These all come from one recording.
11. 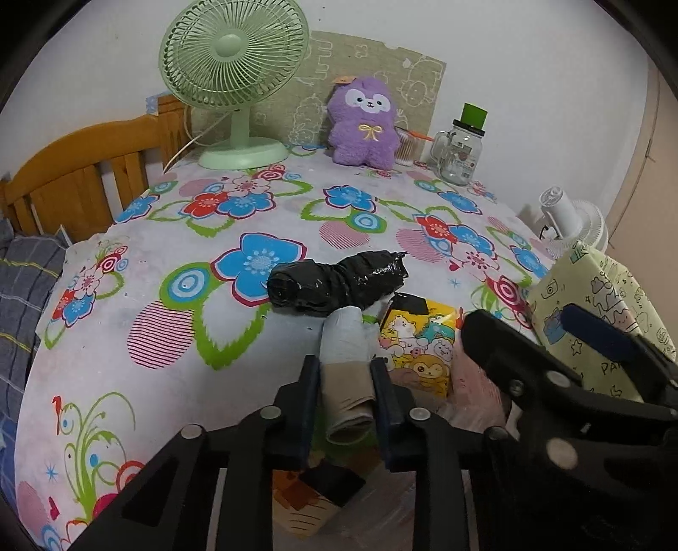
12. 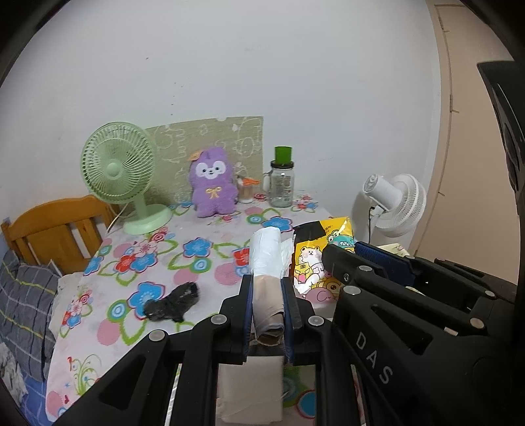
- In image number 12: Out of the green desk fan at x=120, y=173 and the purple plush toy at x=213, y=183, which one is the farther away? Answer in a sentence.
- The purple plush toy lies farther out.
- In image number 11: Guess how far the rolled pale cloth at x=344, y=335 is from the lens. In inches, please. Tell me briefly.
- Around 5.2in.
